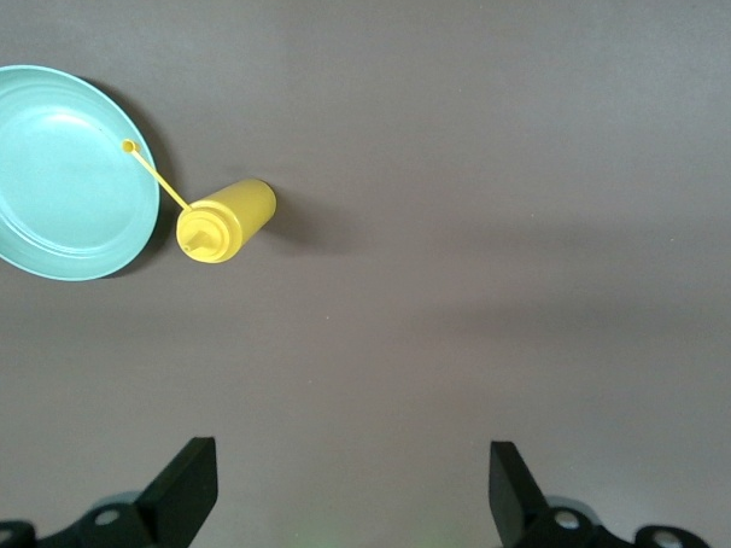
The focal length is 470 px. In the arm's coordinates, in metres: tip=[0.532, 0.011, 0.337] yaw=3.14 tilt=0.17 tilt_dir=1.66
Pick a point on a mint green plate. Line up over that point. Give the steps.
Mint green plate: at (77, 199)
Where the gripper would land: (368, 246)
Error right in the picture ≈ -0.289 m
Error up in the picture ≈ 0.054 m
Picture right, in the arm's axes = (cos(yaw), sin(yaw)) = (cos(3.14), sin(3.14)) = (-1.000, 0.002)
Picture up, in the arm's axes = (-sin(yaw), cos(yaw)) = (-0.002, -1.000)
Move = error right × picture right + error up × picture up = -0.289 × (-1.000, 0.002) + 0.054 × (-0.002, -1.000) = (0.289, -0.055) m
New position = tip + move = (0.532, 0.011) + (0.289, -0.055) = (0.821, -0.044) m
Distance to move = √(0.289² + (-0.055)²) = 0.294 m
Already lined up (within 0.02 m)? 0.294 ≥ 0.02, so no
